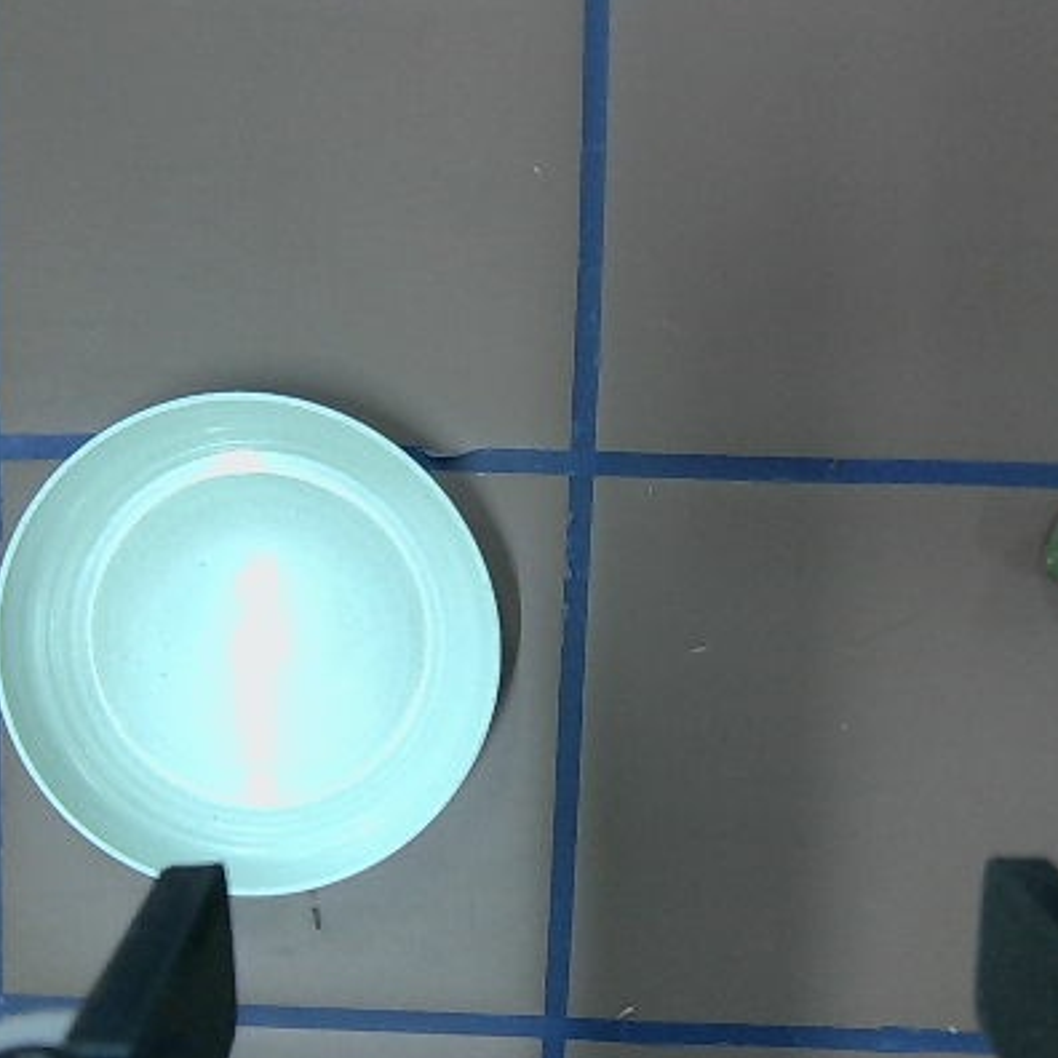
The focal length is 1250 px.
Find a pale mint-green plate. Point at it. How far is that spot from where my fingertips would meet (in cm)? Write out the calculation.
Where the fingertips would meet: pixel (603, 886), depth ≈ 15.9 cm
Pale mint-green plate: pixel (244, 613), depth ≈ 50.0 cm
Ahead = object depth − fingertip depth = 50.0 − 15.9 = 34.1 cm
Right of the fingertips ≈ -11.9 cm
Down from the fingertips ≈ -2.7 cm
Straight-line distance = √(ahead² + right² + down²) = √(34.1² + (-11.9)² + (-2.7)²) = 36.2 cm
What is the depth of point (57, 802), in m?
0.49
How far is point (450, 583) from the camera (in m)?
0.49
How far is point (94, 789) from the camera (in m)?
0.50
